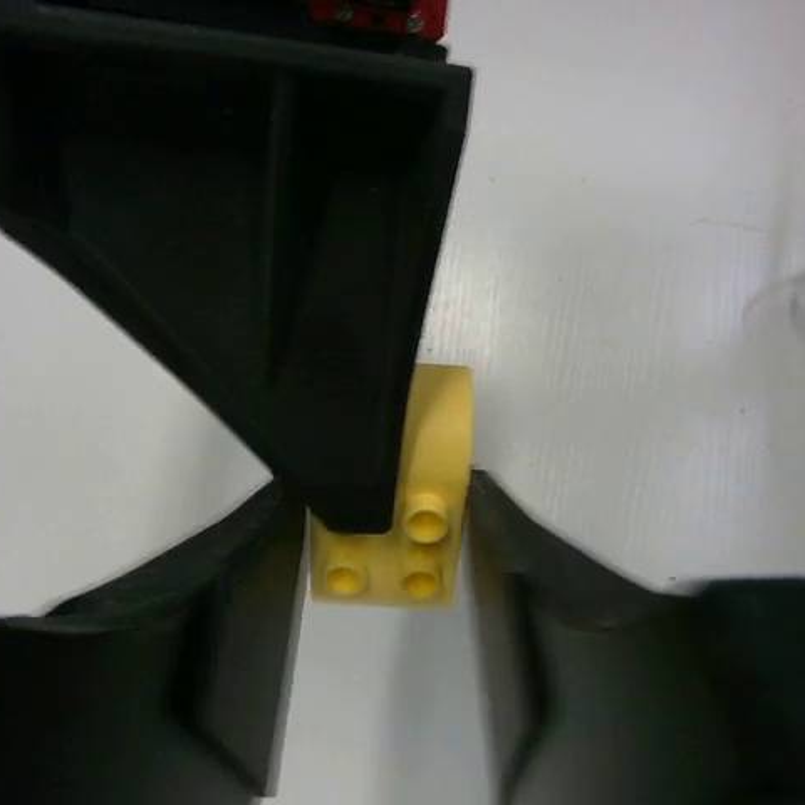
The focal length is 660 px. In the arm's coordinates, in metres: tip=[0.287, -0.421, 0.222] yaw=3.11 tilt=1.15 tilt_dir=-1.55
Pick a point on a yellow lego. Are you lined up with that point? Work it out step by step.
Yellow lego: at (401, 566)
Where the gripper would land if lowered vertically: (384, 485)
Offset right in the image ~ 0.003 m
Offset up in the image ~ -0.018 m
Image right, in the arm's axes = (cos(yaw), sin(yaw)) = (cos(3.11), sin(3.11)) = (-1.000, 0.032)
Image up, in the arm's axes = (-sin(yaw), cos(yaw)) = (-0.032, -1.000)
Move = offset right * image right + offset up * image up = 0.003 * (-1.000, 0.032) + (-0.018) * (-0.032, -1.000) = (-0.002, 0.018) m
Target = tip + move = (0.287, -0.421) + (-0.002, 0.018) = (0.285, -0.403) m
Length of the move = sqrt((-0.002)**2 + 0.018**2) = 0.018 m
Lined up (within 0.02 m)? 0.018 < 0.02, so yes
